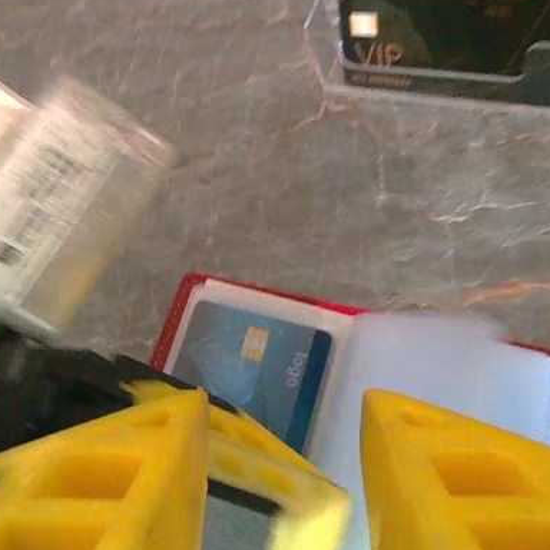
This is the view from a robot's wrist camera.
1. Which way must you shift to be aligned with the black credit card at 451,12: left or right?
Right, judging by the image.
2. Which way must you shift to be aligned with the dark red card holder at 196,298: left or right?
Left, judging by the image.
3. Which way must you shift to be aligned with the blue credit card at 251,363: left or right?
Left, judging by the image.
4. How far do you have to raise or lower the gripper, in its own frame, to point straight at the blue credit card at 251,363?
The TCP, moving up or down in the gripper frame to center on the blue credit card at 251,363, needs to go 6.2 cm down.
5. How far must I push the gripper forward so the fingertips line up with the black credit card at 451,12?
That'd be 13.8 cm.
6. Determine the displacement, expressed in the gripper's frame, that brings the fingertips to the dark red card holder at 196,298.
Go 3.5 cm left, 5.7 cm down and 11.5 cm forward.
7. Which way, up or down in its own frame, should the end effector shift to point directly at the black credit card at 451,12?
In the gripper's own frame, the vertical direction toward the black credit card at 451,12 is up.
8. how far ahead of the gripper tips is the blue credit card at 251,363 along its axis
Roughly 8.4 cm ahead of the tips.
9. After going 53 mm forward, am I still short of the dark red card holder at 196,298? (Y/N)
Y
